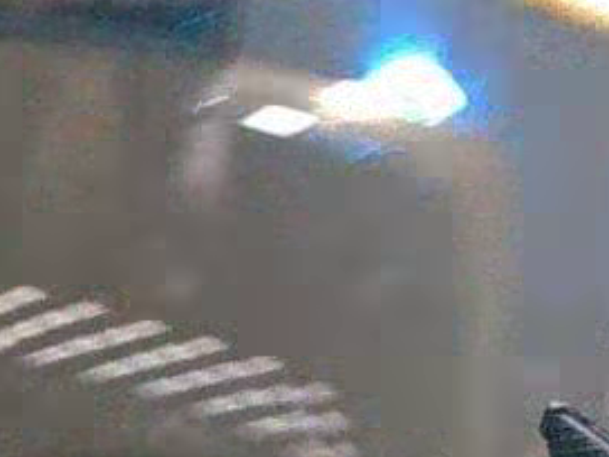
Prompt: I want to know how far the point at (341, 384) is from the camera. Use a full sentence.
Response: From where the picture was taken, the point at (341, 384) is about 10.5 inches away.

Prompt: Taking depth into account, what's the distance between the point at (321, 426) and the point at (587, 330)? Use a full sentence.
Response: From the point at (321, 426) to the point at (587, 330) it is 3.1 inches.

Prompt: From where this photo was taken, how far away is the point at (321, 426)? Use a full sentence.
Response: Relative to the camera, the point at (321, 426) sits at a depth of 10.6 inches.

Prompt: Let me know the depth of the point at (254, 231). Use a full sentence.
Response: Measured from the camera, the point at (254, 231) is 10.6 inches away.

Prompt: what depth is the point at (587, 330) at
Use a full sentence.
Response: Measured from the camera, the point at (587, 330) is 9.9 inches away.

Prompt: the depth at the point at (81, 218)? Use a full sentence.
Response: Seen from the camera, the point at (81, 218) lies at a depth of 11.0 inches.

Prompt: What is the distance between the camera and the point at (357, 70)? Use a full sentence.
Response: The camera's distance to the point at (357, 70) comes out to 10.4 inches.

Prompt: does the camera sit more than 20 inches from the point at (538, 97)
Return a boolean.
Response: false

